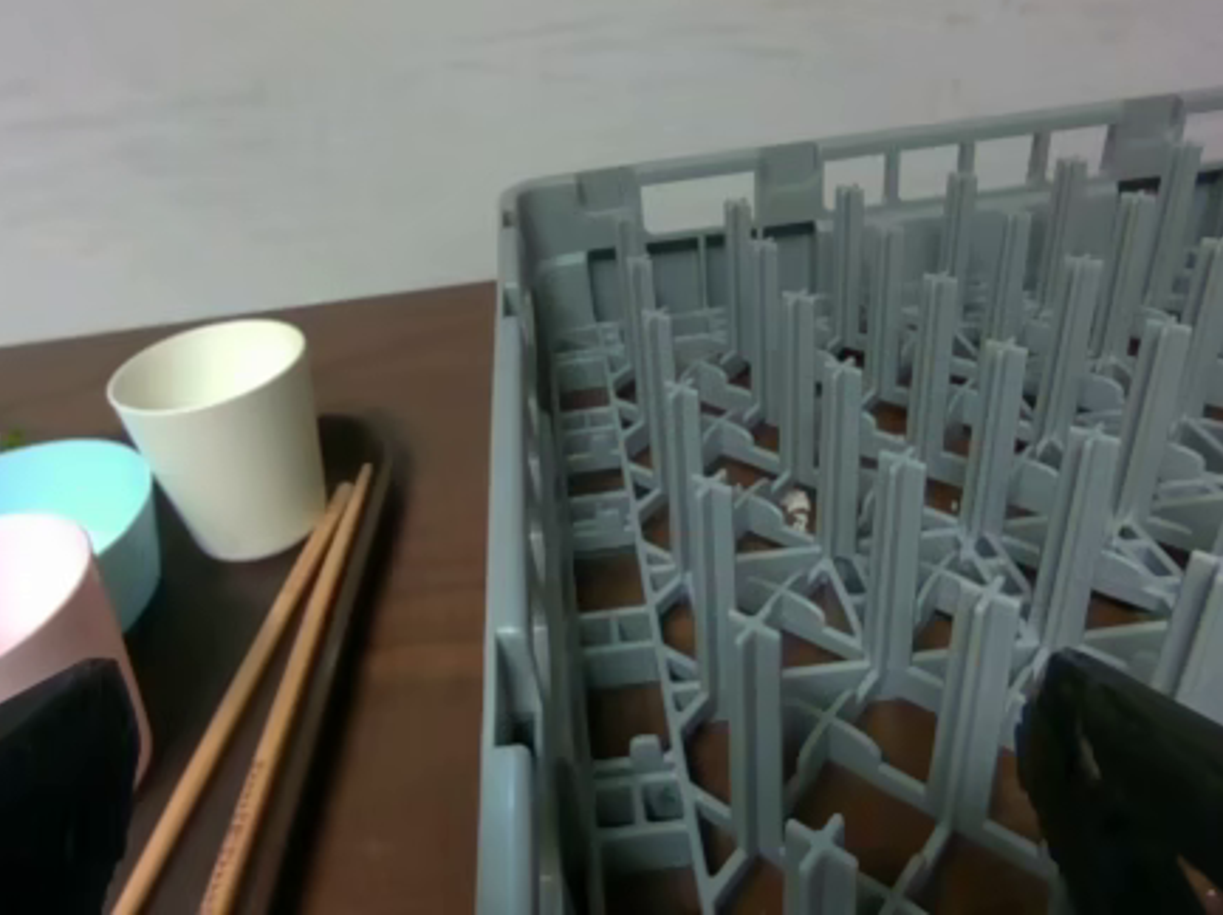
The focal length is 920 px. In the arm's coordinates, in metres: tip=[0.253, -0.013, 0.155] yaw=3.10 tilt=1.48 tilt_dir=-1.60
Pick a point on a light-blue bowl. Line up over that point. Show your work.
Light-blue bowl: at (80, 478)
Spot straight below the gripper: below the image
Offset right in the image: about -0.227 m
Offset up in the image: about 0.254 m
Image right, in the arm's axes = (cos(yaw), sin(yaw)) = (cos(3.10), sin(3.10)) = (-0.999, 0.042)
Image up, in the arm's axes = (-sin(yaw), cos(yaw)) = (-0.042, -0.999)
Move = offset right * image right + offset up * image up = -0.227 * (-0.999, 0.042) + 0.254 * (-0.042, -0.999) = (0.216, -0.263) m
Target = tip + move = (0.253, -0.013) + (0.216, -0.263) = (0.469, -0.276) m
Distance to move = sqrt(0.216^2 + (-0.263)^2) = 0.340 m
Lined up to begin with (within 0.02 m)? 0.340 >= 0.02, so no
